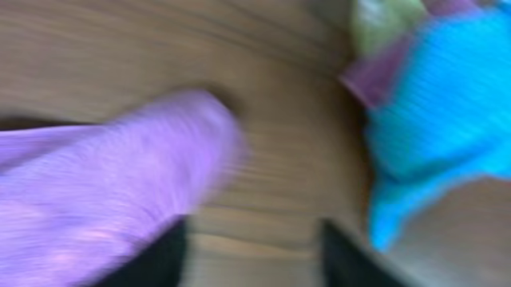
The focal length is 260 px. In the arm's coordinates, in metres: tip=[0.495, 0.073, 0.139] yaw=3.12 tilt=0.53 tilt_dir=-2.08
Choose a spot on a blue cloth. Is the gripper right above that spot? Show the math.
Blue cloth: pixel (439, 131)
Spot straight below the gripper: (211, 186)
Error right in the image ≈ 0.177 m
Error up in the image ≈ 0.048 m
Image right, in the arm's axes = (cos(yaw), sin(yaw)) = (cos(3.12), sin(3.12)) = (-1.000, 0.022)
Image up, in the arm's axes = (-sin(yaw), cos(yaw)) = (-0.022, -1.000)
Move = error right × image right + error up × image up = 0.177 × (-1.000, 0.022) + 0.048 × (-0.022, -1.000) = (-0.178, -0.044) m
Goal = tip + move = (0.495, 0.073) + (-0.178, -0.044) = (0.317, 0.029) m
Length of the move = √((-0.178)² + (-0.044)²) = 0.183 m
Lined up (within 0.02 m)? 0.183 ≥ 0.02, so no
